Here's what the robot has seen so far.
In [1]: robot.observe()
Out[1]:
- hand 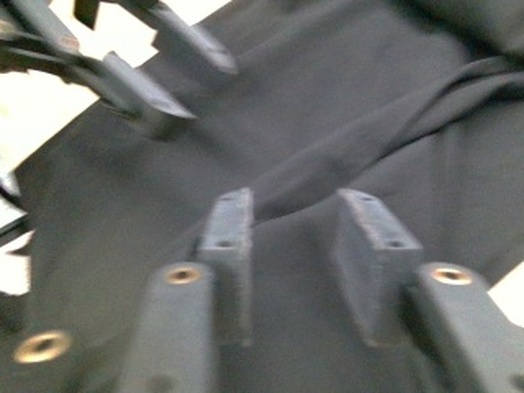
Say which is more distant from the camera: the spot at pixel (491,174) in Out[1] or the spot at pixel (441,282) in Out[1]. The spot at pixel (491,174) in Out[1].
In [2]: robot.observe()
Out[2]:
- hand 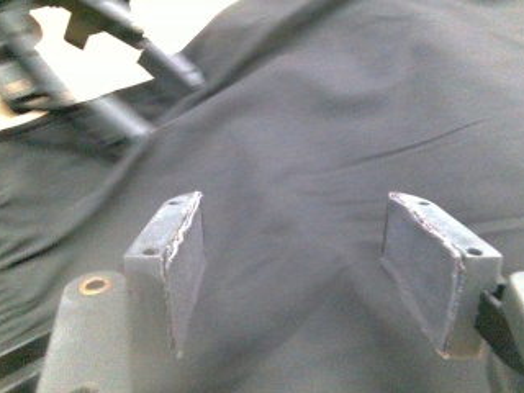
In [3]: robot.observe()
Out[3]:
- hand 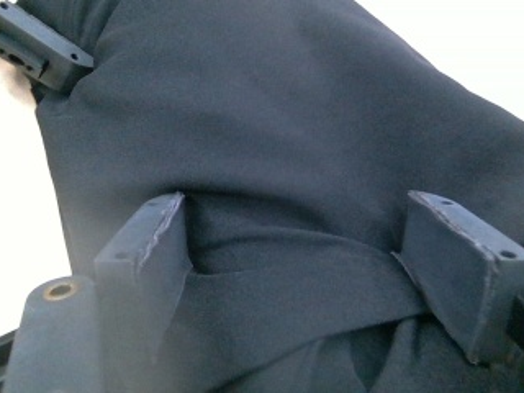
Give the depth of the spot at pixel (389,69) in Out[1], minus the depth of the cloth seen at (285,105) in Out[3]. 3.3 in.
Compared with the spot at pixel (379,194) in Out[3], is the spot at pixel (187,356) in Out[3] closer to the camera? Yes.
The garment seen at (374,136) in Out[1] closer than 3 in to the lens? No.
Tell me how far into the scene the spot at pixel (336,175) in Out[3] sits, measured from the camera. Approx. 4.6 in.
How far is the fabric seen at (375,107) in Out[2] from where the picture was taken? Approx. 8.2 in.
